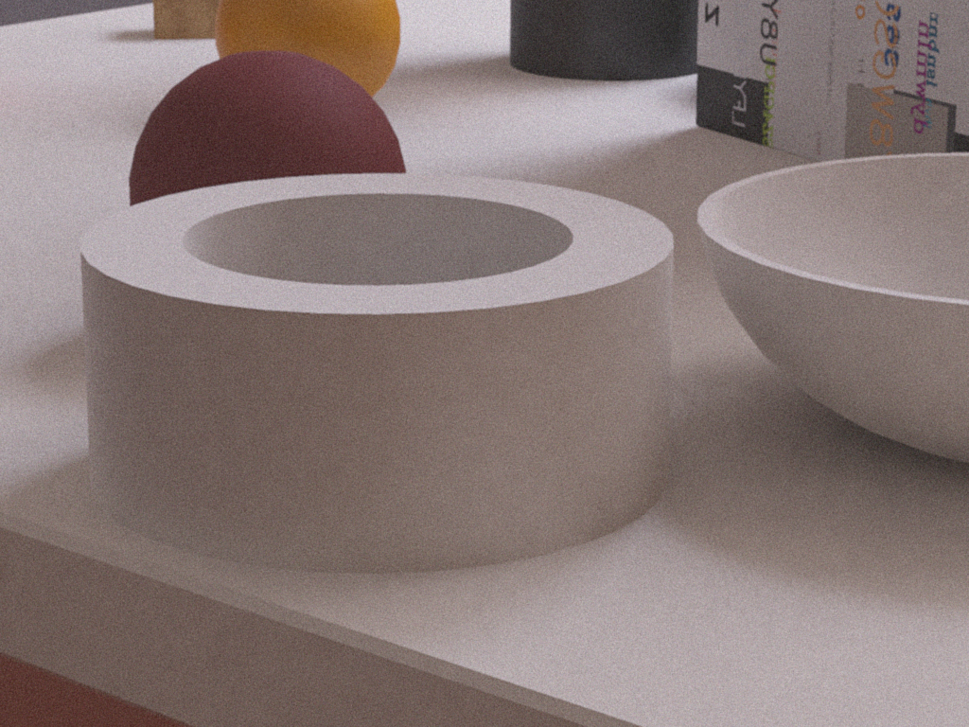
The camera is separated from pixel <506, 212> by 20.9 inches.
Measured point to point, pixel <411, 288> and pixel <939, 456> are 5.0 inches apart.
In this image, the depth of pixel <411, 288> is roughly 18.3 inches.
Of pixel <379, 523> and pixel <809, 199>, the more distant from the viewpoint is pixel <809, 199>.
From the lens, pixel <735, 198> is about 22.2 inches away.
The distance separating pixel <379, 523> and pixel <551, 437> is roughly 1.4 inches.
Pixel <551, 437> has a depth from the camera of 18.4 inches.
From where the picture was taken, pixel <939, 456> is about 20.7 inches away.
